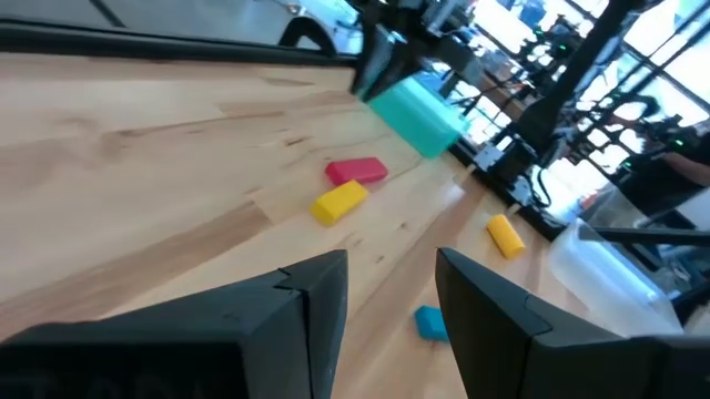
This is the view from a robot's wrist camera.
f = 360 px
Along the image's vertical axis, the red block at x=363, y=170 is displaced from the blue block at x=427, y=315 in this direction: up.
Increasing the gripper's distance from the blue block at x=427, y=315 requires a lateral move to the left.
